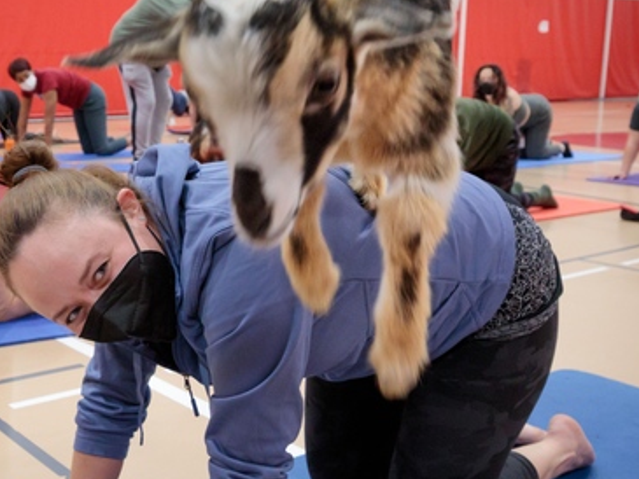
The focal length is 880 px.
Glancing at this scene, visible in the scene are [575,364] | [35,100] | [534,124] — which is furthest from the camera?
[35,100]

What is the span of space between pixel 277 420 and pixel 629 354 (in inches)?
96.7

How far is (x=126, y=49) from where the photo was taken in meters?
0.61

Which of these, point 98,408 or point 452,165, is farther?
point 98,408

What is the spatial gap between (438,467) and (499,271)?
1.44ft

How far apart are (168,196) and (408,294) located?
71cm

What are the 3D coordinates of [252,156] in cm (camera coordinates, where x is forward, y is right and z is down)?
(60, -5, -6)

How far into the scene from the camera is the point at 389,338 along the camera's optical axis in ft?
2.59

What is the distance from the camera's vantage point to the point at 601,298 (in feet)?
13.7

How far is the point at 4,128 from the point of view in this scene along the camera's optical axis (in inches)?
85.0

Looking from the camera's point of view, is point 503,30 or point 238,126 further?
point 503,30

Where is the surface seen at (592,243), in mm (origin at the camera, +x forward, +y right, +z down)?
(5385, 1636, 30)

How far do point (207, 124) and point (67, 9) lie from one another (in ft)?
41.3

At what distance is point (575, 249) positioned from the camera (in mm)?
5230

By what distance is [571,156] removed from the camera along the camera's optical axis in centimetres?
952

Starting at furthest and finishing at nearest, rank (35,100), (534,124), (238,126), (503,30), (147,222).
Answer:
1. (503,30)
2. (35,100)
3. (534,124)
4. (147,222)
5. (238,126)

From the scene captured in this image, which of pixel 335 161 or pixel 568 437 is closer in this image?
pixel 335 161

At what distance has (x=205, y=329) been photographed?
1.30 m

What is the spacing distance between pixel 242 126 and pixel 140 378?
3.74 feet

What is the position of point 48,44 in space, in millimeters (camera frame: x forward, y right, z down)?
(12227, -3824, -2749)

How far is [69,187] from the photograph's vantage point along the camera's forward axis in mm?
1332

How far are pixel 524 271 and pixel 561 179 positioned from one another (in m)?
6.56

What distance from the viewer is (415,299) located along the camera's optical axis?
0.79 metres
